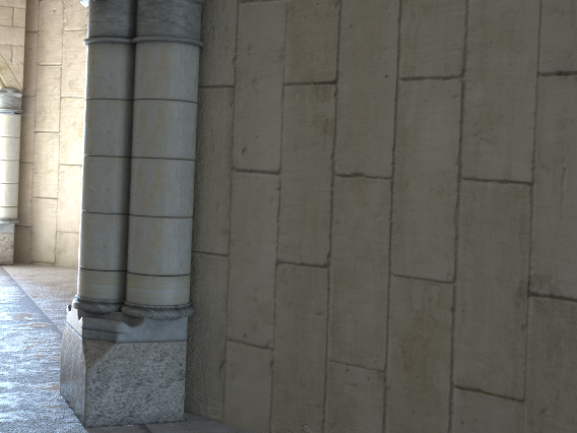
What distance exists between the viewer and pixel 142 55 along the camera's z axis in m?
3.54

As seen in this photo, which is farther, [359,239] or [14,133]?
[14,133]

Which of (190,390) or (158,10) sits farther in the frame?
(190,390)

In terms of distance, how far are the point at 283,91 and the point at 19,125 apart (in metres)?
6.14

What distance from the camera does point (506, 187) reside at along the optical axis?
2892 mm

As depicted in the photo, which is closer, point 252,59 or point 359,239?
point 359,239

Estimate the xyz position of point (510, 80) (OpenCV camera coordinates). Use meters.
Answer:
(0.70, -0.43, 2.88)

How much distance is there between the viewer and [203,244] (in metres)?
3.70

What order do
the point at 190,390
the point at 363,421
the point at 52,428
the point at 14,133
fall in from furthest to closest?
the point at 14,133 → the point at 190,390 → the point at 52,428 → the point at 363,421

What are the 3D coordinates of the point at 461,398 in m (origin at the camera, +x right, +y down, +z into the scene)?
(0.57, 0.60, 2.99)

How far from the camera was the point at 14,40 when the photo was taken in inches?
348

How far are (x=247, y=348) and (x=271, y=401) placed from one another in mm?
230

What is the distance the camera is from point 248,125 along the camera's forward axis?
3.55m

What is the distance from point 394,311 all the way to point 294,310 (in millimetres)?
439

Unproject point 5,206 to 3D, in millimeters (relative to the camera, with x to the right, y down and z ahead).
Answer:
(-2824, -96, 8857)

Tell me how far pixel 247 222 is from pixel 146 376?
2.39 ft

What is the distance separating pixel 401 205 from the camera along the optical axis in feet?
10.3

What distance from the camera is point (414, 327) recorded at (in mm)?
3098

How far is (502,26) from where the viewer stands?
290 cm

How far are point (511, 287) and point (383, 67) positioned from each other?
88cm

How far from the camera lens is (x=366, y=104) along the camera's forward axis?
3.21 metres

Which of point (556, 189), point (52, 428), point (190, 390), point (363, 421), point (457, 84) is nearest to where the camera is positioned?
point (556, 189)

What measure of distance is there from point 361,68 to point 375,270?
721 mm
